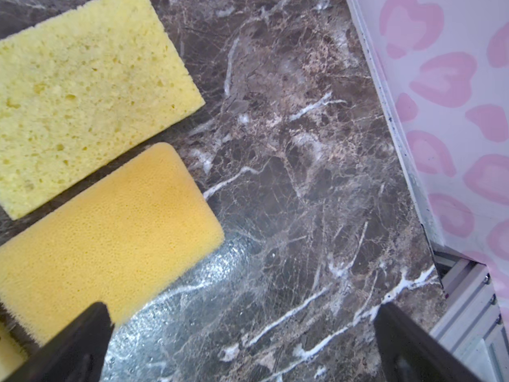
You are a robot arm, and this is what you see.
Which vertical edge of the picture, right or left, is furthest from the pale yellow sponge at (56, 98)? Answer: Right
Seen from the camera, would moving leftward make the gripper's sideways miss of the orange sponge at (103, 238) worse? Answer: No
